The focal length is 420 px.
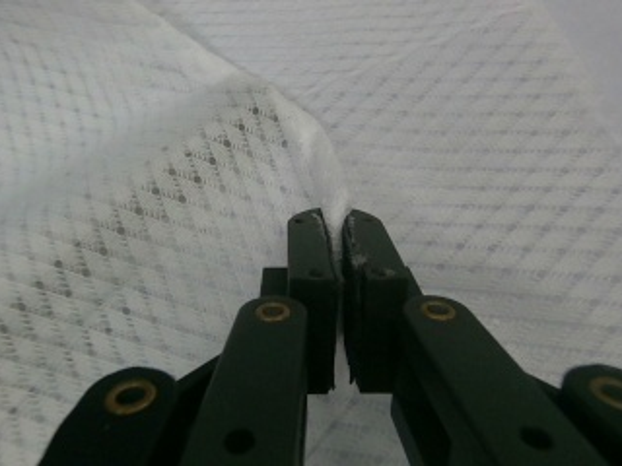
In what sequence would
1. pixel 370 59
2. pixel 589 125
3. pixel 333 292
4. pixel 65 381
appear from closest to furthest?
pixel 333 292, pixel 65 381, pixel 589 125, pixel 370 59

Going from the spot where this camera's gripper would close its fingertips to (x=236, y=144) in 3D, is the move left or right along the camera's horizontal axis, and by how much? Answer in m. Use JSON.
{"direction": "left", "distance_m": 0.031}

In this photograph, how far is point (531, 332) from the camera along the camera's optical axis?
0.105m

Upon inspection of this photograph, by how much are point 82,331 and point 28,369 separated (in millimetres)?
20

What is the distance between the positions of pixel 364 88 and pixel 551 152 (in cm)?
5.9

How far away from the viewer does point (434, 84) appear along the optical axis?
0.134 m

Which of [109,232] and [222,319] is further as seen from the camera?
[109,232]

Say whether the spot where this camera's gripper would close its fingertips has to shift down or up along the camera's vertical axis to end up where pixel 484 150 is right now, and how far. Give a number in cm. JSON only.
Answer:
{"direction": "up", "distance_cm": 3.0}

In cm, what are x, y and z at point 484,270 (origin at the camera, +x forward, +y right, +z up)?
(11.1, 4.5, -1.0)

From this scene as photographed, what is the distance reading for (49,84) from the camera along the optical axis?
0.503ft

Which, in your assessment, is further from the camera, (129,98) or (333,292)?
(129,98)

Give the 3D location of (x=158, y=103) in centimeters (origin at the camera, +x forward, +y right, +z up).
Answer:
(14.6, -5.3, 4.5)

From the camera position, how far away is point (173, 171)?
0.132m

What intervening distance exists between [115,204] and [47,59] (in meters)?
0.075

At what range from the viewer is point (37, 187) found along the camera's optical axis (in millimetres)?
137

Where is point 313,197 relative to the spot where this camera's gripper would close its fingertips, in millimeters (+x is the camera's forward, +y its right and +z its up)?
(2, -7, 16)

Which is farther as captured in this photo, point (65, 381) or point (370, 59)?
point (370, 59)

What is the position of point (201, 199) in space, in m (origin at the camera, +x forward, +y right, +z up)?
(0.120, -0.031, 0.010)

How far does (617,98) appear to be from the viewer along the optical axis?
0.404ft

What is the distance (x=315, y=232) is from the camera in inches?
3.68

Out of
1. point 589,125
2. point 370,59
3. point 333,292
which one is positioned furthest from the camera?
point 370,59

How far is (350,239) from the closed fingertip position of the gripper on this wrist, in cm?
2.3

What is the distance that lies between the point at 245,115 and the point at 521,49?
0.090 m

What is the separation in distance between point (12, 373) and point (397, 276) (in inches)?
4.46

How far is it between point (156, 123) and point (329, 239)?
0.080m

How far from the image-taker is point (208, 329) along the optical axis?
0.330ft

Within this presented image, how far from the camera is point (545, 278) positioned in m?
0.107
